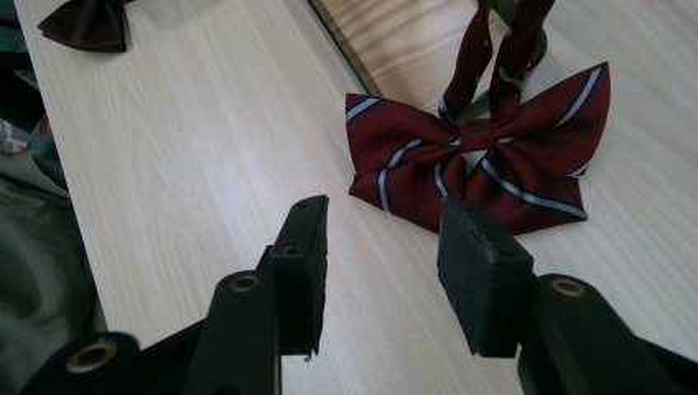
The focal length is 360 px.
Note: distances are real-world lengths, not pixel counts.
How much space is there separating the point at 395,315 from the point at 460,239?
134mm

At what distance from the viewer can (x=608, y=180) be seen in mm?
200

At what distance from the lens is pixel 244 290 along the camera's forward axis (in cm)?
6.8

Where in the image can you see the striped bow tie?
(479, 170)

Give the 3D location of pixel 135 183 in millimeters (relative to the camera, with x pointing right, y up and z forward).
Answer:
(-157, 10, 262)

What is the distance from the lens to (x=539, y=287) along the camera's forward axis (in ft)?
0.22

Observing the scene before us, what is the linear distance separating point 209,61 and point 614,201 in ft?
0.93

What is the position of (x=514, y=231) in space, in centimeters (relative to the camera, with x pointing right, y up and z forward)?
(8.9, -1.8, 19.2)

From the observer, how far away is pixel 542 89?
8.55 inches

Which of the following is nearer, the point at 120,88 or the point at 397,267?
the point at 397,267

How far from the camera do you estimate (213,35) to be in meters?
0.28

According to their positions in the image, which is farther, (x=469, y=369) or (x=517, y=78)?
(x=469, y=369)

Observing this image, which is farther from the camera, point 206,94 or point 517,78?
point 206,94

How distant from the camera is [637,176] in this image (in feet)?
0.65

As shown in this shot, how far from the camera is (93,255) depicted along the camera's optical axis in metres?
0.26

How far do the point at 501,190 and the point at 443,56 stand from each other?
0.09m

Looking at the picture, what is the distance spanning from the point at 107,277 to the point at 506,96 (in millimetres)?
278

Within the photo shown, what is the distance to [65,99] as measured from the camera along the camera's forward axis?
29.3 centimetres
